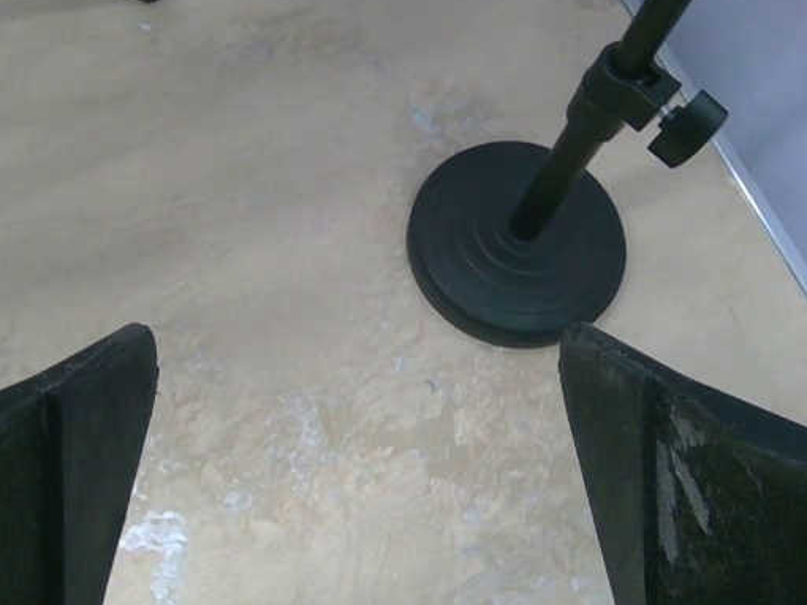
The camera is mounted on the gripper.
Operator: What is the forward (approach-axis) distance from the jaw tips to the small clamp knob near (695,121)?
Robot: That'd be 3.6 in.
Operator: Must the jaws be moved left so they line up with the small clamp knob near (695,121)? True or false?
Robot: False.
